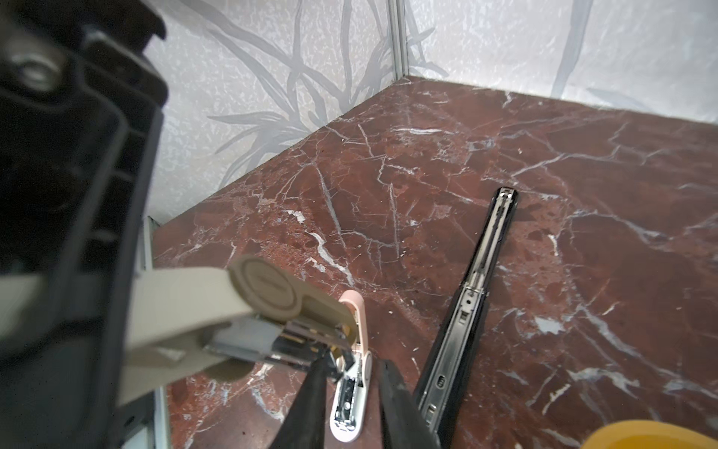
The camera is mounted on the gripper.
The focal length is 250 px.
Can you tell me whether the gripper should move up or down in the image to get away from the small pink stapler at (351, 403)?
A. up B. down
A
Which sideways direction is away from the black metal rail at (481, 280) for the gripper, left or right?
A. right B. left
B
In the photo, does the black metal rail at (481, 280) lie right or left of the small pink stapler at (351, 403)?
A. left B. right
B
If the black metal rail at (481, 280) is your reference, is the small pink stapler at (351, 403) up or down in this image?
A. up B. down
B
